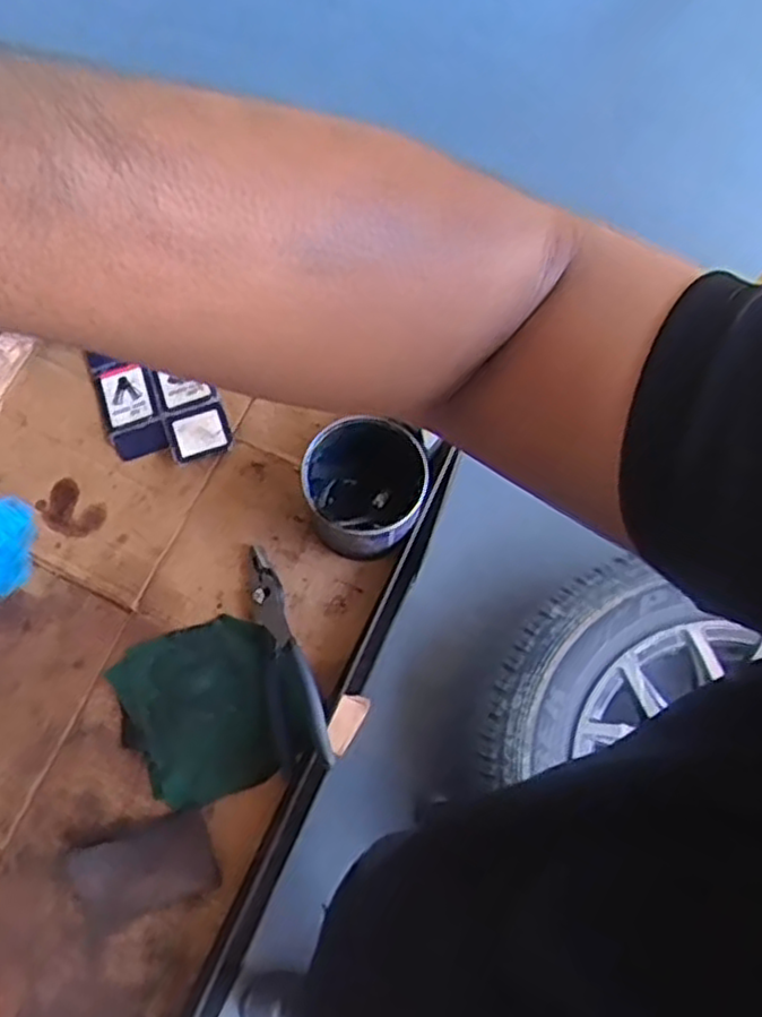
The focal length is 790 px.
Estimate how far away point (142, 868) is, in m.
0.65
